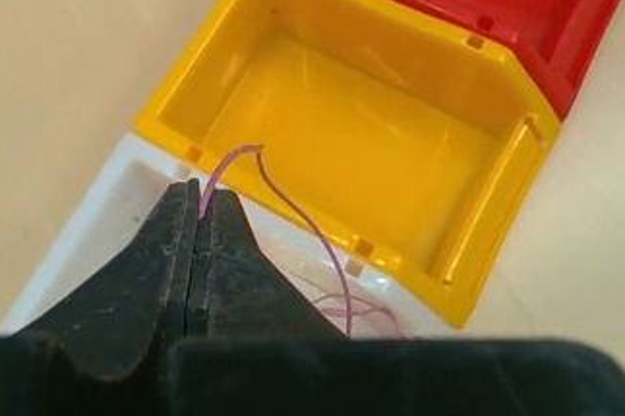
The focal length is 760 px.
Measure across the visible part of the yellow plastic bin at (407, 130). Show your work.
Real size ~ 17.7 cm
Edges: (207, 22), (515, 208)
Size in pixels = sqrt((515 - 207)**2 + (208 - 22)**2) = 360 px
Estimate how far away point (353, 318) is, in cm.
38.4
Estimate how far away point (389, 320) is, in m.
0.354
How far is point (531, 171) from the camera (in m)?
0.375
